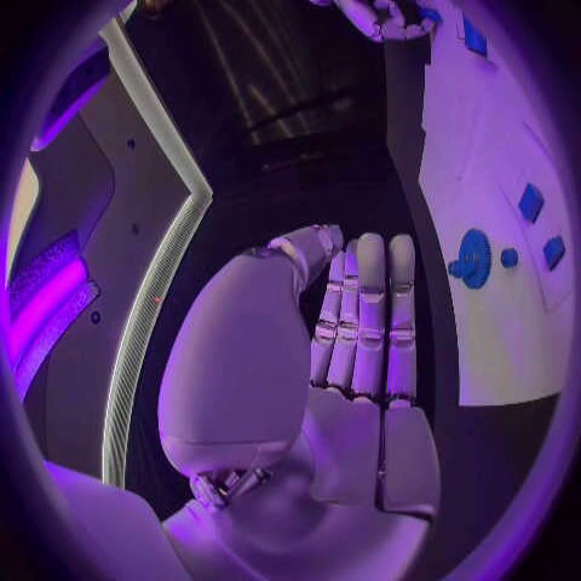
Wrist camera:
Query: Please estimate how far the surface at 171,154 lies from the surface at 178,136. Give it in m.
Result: 0.23 m
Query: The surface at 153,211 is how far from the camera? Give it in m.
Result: 1.08 m
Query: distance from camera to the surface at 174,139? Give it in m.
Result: 1.20 m
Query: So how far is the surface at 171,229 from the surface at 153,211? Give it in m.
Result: 0.23 m
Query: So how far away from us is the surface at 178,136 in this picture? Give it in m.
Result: 1.22 m
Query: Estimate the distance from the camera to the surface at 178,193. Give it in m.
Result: 1.27 m
